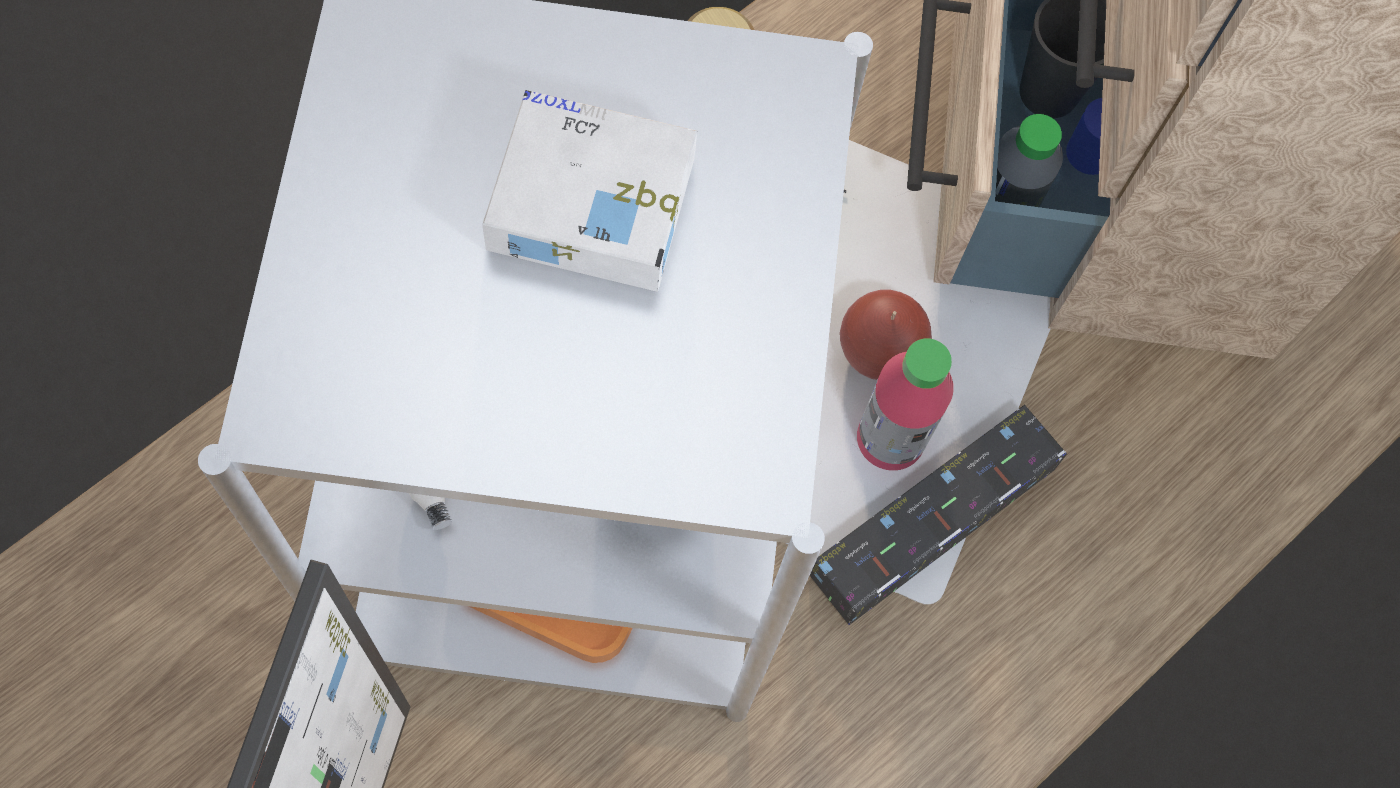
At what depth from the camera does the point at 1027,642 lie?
1.18 meters

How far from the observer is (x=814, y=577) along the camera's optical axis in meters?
1.18

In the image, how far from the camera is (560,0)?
2459 millimetres

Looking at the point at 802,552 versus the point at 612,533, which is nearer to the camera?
the point at 802,552

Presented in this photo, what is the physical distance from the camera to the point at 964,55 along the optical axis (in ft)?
4.13

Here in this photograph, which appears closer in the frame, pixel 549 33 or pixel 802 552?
pixel 802 552

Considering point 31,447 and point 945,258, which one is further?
point 31,447

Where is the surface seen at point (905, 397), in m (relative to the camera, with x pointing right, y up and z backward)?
(0.135, -0.002, -1.110)

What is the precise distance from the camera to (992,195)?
1.16 m

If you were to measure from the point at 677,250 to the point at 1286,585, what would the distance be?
1633 mm

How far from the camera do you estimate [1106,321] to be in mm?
1245

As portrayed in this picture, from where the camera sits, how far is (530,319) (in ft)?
2.57

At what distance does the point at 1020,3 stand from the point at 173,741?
826mm

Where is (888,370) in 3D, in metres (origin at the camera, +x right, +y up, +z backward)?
(0.126, 0.016, -1.124)

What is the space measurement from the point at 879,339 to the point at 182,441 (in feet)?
1.64

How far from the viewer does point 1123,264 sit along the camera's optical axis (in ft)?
3.80

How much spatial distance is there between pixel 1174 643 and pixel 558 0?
61.87 inches
